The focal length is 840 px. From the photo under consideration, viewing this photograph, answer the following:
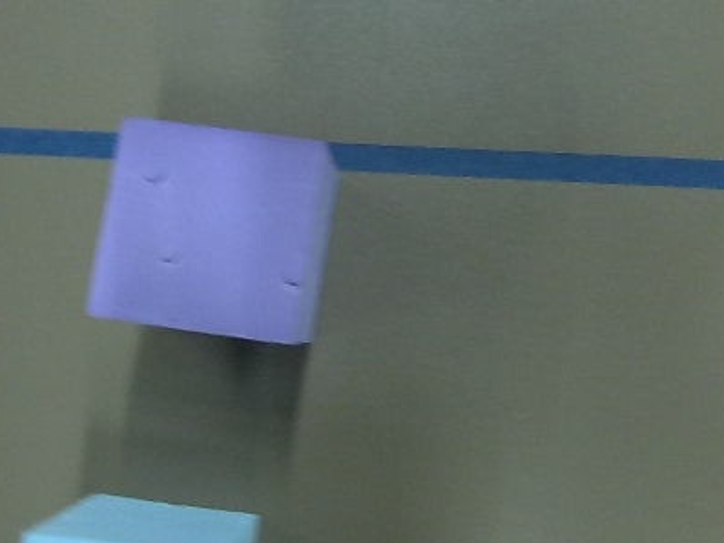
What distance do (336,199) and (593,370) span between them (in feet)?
0.36

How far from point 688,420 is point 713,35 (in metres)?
0.14

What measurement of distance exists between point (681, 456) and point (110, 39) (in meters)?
0.25

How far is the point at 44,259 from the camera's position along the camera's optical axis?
0.30 meters

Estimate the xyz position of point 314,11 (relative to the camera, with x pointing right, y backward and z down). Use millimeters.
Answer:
(-17, -309, -95)

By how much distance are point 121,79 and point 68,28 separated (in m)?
0.03

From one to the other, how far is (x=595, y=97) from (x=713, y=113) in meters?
0.04

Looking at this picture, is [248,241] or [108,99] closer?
[248,241]

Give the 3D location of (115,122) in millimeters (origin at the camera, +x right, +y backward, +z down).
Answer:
(-91, -308, -55)

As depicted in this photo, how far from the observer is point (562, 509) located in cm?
29.4

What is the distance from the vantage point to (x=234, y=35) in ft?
1.01

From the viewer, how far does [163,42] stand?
31.0 cm

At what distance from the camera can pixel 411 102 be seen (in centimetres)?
30.6

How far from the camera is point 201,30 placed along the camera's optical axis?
1.016 feet

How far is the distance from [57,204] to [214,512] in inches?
4.95

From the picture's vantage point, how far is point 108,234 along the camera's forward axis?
24.4 centimetres

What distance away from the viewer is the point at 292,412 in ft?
0.98

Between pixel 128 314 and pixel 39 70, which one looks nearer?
pixel 128 314

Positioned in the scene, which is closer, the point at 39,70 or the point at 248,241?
the point at 248,241

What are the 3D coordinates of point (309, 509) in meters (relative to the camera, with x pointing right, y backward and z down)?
(-0.019, -0.296, 0.084)

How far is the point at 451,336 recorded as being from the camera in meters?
0.30
